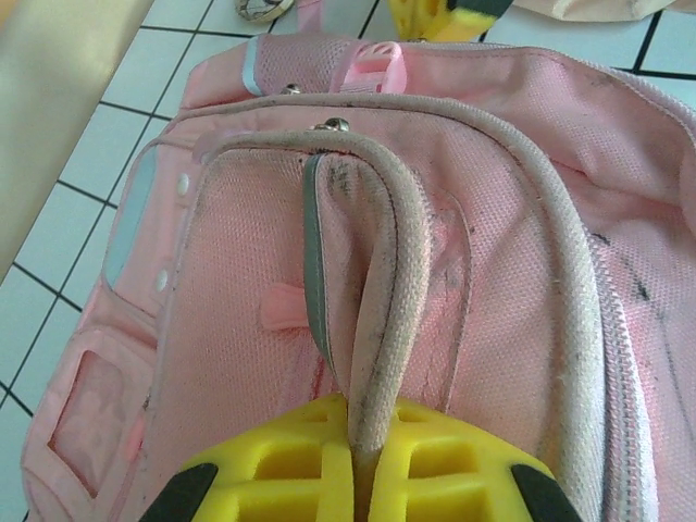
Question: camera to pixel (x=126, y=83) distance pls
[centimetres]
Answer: 46.9 centimetres

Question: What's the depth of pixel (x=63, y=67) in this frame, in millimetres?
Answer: 447 millimetres

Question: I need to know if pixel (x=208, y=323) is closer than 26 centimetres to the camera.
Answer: yes

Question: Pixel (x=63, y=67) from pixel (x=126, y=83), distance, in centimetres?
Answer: 6.0 centimetres

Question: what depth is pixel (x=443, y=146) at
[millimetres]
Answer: 106 millimetres

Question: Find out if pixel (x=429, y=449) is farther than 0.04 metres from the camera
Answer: yes

